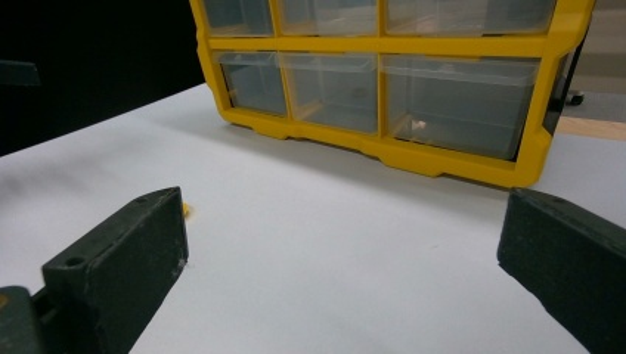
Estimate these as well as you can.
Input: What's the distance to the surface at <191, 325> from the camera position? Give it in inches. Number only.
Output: 7.6
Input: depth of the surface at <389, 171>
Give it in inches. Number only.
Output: 12.2
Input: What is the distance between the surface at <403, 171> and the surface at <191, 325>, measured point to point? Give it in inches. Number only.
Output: 8.6
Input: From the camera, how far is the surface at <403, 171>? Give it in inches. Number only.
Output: 12.0
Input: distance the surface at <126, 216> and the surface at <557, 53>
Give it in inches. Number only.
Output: 9.7
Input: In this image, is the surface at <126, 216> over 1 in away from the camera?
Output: Yes.
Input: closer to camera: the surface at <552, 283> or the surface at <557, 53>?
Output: surface at <552, 283>
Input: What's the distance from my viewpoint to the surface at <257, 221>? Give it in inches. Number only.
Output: 10.6
